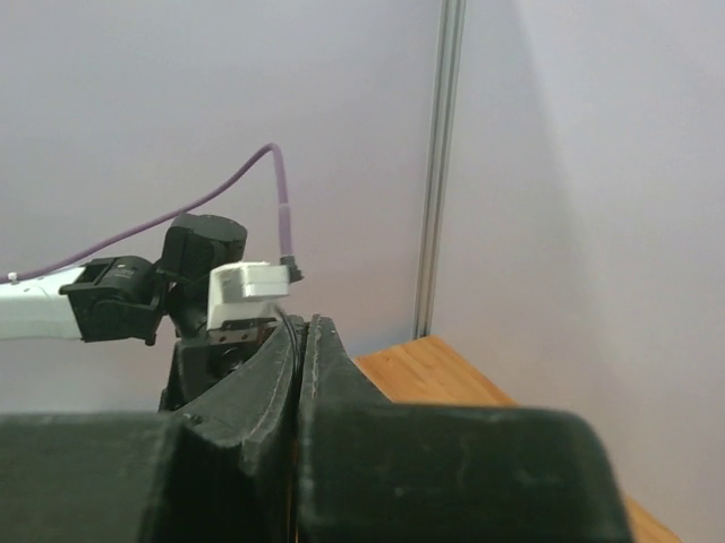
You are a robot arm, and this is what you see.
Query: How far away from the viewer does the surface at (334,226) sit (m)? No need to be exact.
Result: approximately 0.97 meters
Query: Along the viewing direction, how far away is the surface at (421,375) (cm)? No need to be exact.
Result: approximately 104 centimeters
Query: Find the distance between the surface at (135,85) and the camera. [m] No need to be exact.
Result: approximately 0.69 meters
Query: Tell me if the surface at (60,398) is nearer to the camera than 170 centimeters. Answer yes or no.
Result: yes
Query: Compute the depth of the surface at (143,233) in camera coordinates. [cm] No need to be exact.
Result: approximately 78 centimeters
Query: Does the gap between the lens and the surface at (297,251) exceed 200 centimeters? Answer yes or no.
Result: no
